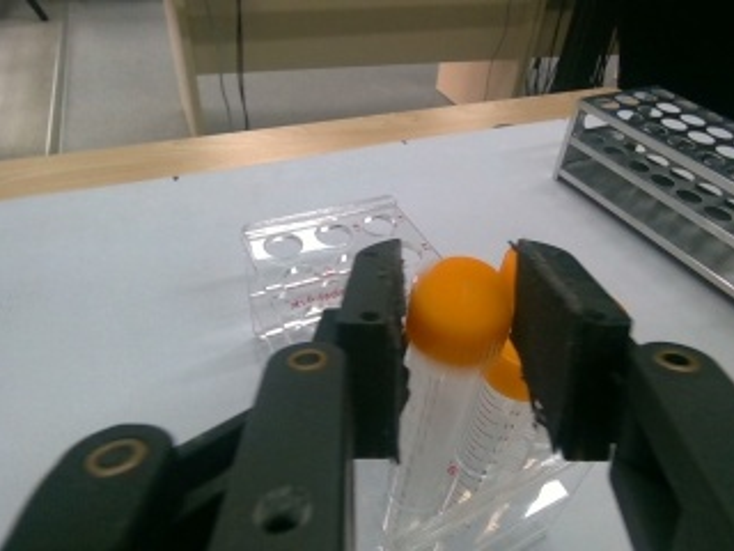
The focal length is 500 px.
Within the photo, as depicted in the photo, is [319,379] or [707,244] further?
[707,244]

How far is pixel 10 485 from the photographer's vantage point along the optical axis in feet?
0.695

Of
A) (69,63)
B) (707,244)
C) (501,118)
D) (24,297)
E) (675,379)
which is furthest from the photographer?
(69,63)

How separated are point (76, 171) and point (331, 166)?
208 millimetres

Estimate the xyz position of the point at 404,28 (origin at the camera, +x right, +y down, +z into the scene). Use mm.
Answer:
(120, -767, 1540)

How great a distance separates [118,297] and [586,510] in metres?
0.266

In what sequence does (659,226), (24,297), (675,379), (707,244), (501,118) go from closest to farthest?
1. (675,379)
2. (24,297)
3. (707,244)
4. (659,226)
5. (501,118)

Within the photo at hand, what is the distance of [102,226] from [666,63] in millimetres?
1402

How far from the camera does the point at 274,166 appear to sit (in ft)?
1.348

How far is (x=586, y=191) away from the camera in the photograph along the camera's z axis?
395mm

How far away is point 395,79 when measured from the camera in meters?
2.419

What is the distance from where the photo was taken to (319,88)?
2.270m

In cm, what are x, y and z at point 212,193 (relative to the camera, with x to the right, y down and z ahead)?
(-11.3, -6.0, 37.8)

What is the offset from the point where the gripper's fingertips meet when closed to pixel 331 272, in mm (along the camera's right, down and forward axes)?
(-34, -3, 105)

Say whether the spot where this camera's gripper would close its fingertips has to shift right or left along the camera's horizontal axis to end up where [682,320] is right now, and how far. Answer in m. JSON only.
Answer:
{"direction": "right", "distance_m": 0.182}

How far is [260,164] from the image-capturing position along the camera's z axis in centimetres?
45.1

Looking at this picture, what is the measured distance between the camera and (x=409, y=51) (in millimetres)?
1594

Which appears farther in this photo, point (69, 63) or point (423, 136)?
point (69, 63)

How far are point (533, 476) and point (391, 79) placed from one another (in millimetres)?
2487

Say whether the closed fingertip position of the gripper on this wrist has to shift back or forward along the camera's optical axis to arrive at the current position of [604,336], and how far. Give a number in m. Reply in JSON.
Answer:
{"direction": "back", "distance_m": 0.037}

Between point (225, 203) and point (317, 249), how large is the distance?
0.552 feet

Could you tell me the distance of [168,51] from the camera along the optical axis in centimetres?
252.9

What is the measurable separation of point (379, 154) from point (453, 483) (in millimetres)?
339

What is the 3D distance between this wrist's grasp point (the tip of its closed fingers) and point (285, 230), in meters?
0.137

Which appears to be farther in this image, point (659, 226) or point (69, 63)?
point (69, 63)

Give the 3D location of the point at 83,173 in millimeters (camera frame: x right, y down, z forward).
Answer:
(-230, -83, 425)

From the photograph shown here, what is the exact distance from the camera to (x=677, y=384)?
0.062m
